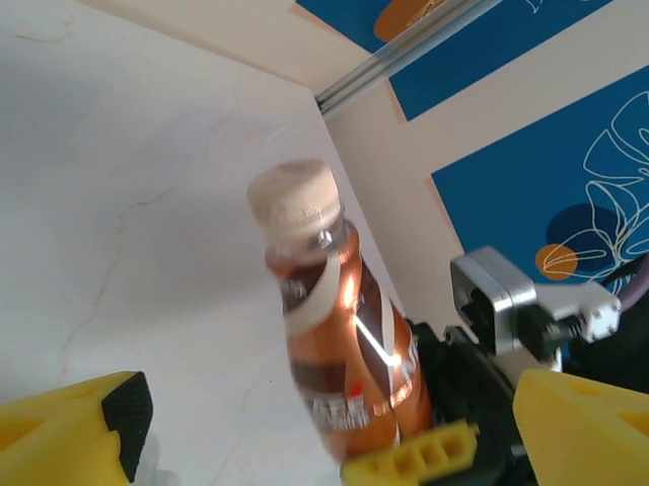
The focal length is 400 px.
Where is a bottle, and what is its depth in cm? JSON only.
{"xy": [340, 334], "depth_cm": 15.4}
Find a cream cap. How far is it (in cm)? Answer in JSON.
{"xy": [293, 196], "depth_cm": 13.4}
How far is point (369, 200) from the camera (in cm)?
82.1
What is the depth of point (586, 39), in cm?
60.7
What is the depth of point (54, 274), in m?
0.29
